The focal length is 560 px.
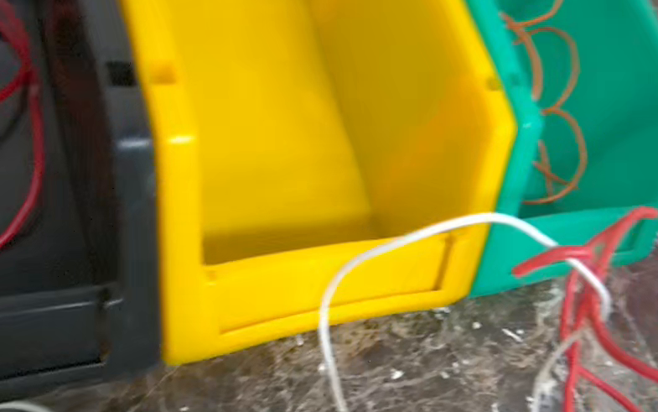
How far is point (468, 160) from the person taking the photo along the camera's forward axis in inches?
8.05

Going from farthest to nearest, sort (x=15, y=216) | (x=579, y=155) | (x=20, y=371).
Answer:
(x=579, y=155)
(x=15, y=216)
(x=20, y=371)

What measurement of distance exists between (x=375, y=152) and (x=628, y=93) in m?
0.125

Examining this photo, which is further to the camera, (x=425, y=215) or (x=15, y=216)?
(x=425, y=215)

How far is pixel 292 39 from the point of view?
0.279m

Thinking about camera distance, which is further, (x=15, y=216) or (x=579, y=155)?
(x=579, y=155)

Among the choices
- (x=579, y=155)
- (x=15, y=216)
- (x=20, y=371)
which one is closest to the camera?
(x=20, y=371)

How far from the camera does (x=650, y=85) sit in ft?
0.882

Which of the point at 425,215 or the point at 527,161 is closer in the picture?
the point at 527,161

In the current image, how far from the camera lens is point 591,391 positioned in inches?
10.59

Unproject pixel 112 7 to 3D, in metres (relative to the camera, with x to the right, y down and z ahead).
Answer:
(-0.053, -0.044, 0.148)

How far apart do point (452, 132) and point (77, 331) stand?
0.140 m

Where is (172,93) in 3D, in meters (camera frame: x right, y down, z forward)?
(-0.038, -0.024, 0.143)

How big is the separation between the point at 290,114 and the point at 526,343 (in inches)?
5.87

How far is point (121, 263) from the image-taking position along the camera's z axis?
143 mm

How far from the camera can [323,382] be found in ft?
0.696

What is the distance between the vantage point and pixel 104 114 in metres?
0.137

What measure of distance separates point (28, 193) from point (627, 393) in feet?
0.932

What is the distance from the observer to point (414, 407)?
0.224 meters

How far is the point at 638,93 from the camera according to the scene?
0.892 ft

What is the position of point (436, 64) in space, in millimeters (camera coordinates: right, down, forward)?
(39, -46, 216)

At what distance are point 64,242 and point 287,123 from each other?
10.5 cm

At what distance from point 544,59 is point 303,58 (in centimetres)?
12.6
